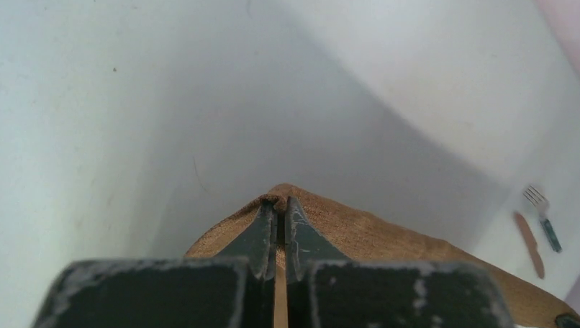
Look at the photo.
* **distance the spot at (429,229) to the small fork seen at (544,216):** 0.286 meters
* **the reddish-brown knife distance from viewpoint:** 0.561 meters
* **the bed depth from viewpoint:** No bed in this image
